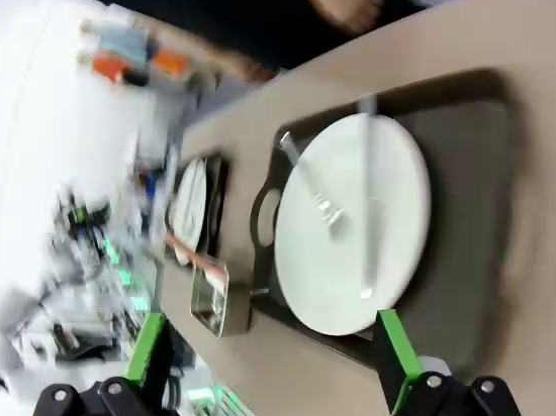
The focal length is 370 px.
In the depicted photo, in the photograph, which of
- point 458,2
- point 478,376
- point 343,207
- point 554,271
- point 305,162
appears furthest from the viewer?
point 305,162

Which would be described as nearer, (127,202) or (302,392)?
(302,392)

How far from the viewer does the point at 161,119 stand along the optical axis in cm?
494.9

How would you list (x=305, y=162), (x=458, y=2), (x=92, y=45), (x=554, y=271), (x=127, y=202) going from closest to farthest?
(x=554, y=271), (x=458, y=2), (x=305, y=162), (x=127, y=202), (x=92, y=45)

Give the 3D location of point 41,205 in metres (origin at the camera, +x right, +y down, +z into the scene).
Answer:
(-3.158, -0.064, 4.207)

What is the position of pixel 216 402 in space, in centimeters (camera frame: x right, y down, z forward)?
(-18.6, 58.5, 98.8)

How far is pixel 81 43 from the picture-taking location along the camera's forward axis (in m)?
4.22

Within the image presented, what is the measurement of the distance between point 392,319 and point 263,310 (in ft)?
1.55

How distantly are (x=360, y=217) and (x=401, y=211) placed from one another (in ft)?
0.22

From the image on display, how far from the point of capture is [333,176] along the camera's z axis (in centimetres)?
47.3

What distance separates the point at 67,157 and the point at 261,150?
469.1 centimetres

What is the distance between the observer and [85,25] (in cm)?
419.7

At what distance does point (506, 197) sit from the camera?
0.27 meters

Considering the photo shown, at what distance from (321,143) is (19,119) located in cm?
507.0

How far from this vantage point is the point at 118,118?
4.68 metres

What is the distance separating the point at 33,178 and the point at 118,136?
1.33 meters

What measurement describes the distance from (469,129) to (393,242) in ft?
0.45

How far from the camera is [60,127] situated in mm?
4286

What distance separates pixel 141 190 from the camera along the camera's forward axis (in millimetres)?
2643

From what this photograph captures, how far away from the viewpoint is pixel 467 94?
31.7 cm

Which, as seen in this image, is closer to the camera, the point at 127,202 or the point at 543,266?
the point at 543,266

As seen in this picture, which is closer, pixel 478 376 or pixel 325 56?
pixel 478 376

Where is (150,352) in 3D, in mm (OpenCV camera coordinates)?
(-42, 47, 108)
